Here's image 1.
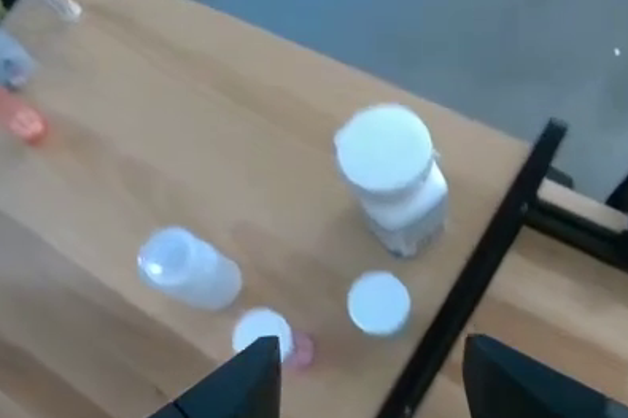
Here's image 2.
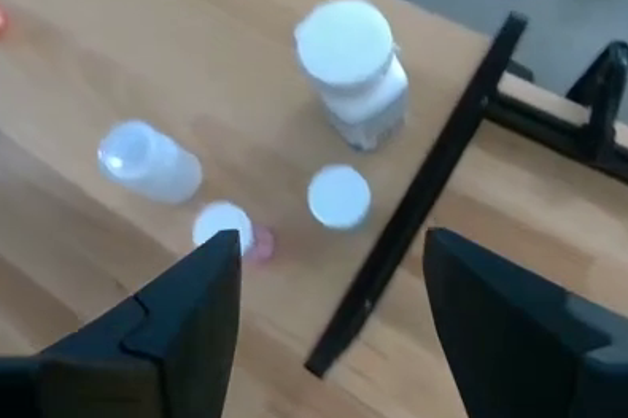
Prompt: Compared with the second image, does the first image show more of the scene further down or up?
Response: up

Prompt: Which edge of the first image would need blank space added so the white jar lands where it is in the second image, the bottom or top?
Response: bottom

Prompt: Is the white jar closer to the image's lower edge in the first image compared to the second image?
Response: yes

